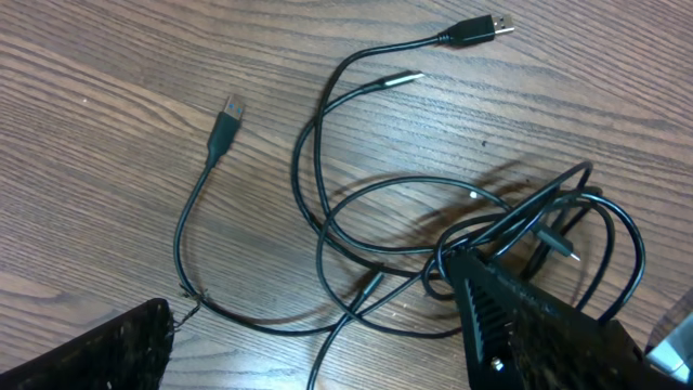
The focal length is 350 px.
Depth comparison of point (623, 366) and the USB plug near (226, 114): the farther is the USB plug near (226, 114).
Checking point (483, 314) against point (412, 174), the one with less depth is point (483, 314).
From the viewpoint of this photo, point (161, 24) is 23.7 cm away.
The depth of point (211, 207) is 25.5 cm.
Point (178, 255) appears at a camera distance of 25.7 cm.
Point (426, 61) is at a depth of 24.8 cm.
The estimated distance from point (211, 207) to the USB plug near (226, 114) is 6.8 cm.
